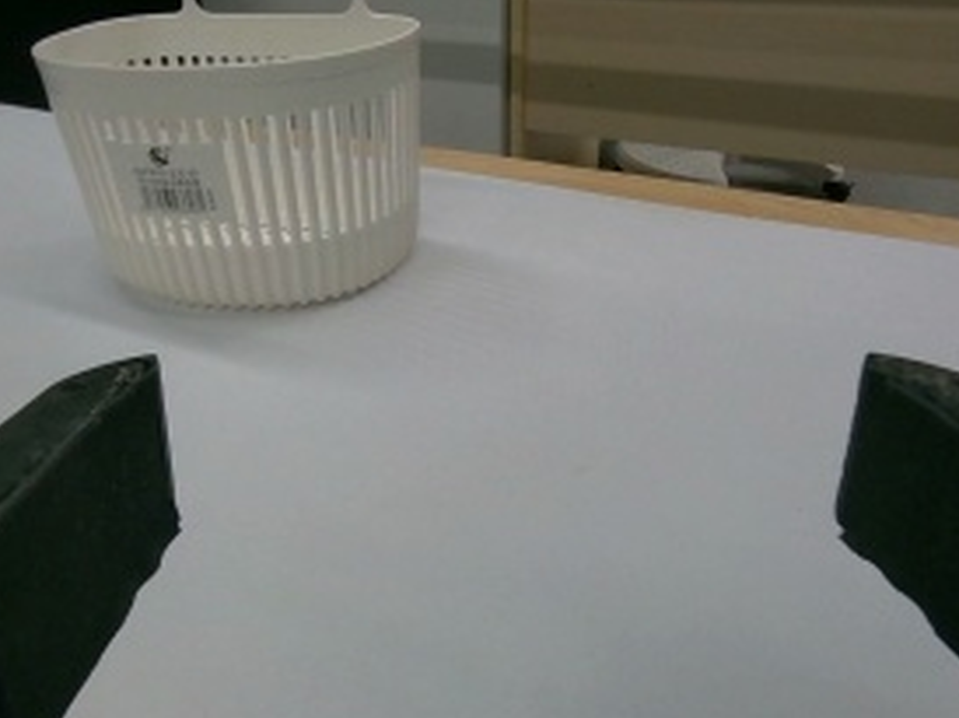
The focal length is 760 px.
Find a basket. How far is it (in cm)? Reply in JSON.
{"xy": [236, 120], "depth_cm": 27.0}
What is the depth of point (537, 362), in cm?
28.0
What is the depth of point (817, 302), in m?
0.31
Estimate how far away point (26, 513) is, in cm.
6.5
